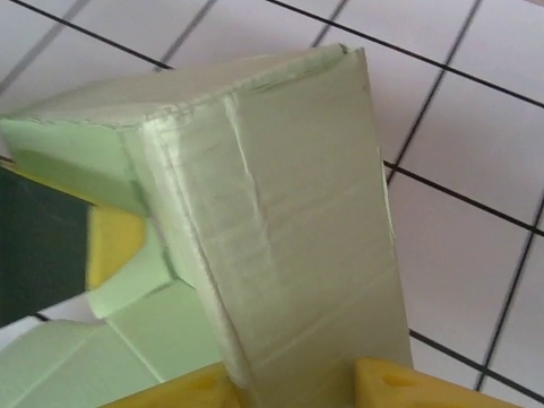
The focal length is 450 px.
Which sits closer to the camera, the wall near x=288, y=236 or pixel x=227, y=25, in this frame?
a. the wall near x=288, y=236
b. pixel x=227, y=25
a.
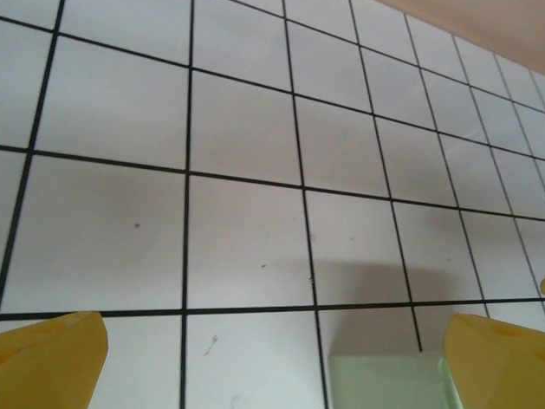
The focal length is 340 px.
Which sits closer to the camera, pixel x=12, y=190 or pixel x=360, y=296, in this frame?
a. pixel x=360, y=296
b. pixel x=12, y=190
b.
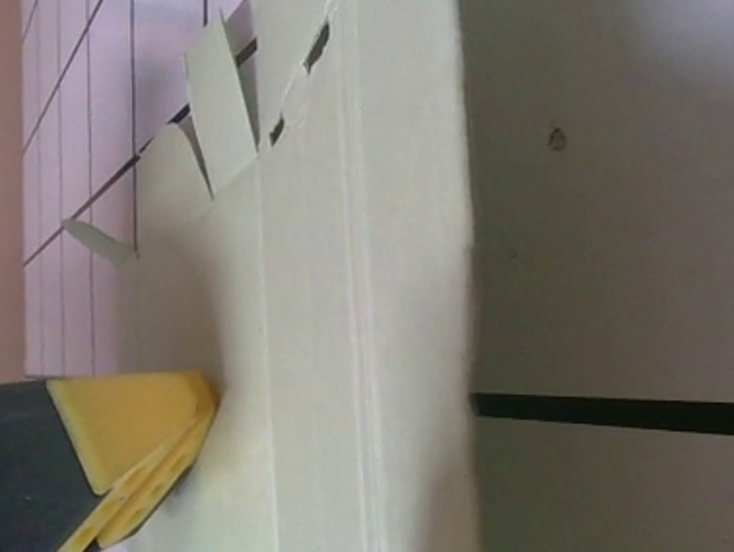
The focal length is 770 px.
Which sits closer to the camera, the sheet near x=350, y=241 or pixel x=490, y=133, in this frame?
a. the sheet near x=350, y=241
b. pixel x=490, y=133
b.
